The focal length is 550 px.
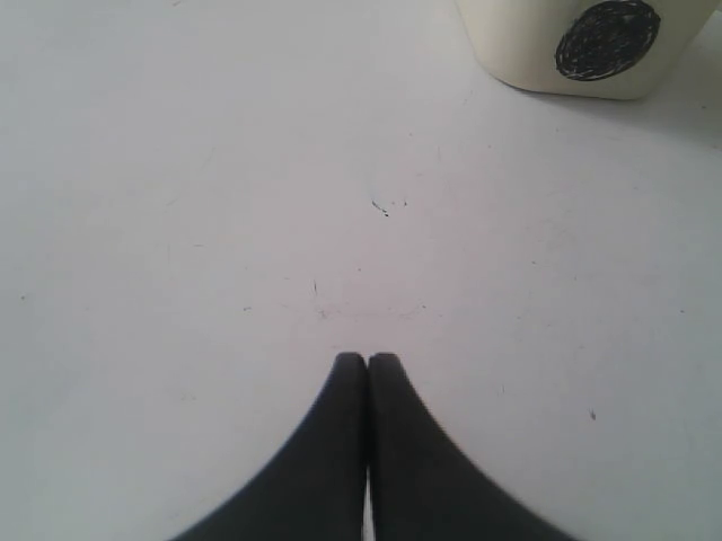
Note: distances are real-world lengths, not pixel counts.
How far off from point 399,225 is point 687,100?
31.9 cm

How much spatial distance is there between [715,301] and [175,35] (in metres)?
0.428

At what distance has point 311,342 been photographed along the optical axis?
27.5 centimetres

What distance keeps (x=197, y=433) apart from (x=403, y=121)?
0.271 meters

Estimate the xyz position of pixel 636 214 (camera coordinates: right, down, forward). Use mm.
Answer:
(192, -21, 387)

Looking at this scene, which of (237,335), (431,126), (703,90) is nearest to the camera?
(237,335)

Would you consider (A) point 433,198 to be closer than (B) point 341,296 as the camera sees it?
No

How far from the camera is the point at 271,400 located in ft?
0.812

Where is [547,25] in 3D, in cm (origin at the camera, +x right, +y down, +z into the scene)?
(14.3, -16.7, 42.5)

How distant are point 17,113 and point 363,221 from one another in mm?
232

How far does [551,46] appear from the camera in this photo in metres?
0.432

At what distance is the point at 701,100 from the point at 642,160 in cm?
12.1

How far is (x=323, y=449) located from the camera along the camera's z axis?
7.9 cm

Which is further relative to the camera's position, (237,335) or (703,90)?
(703,90)

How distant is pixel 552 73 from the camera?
1.467 feet

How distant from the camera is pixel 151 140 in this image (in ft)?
1.182

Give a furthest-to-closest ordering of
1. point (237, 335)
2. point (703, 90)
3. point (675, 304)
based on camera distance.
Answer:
1. point (703, 90)
2. point (675, 304)
3. point (237, 335)

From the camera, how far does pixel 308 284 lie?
0.989 ft

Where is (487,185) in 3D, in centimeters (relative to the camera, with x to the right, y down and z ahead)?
(8.9, -4.1, 38.3)

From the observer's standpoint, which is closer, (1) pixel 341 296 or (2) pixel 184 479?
(2) pixel 184 479

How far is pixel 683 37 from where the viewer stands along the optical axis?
0.463m

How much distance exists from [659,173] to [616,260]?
0.112m

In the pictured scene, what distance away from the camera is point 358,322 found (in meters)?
0.290
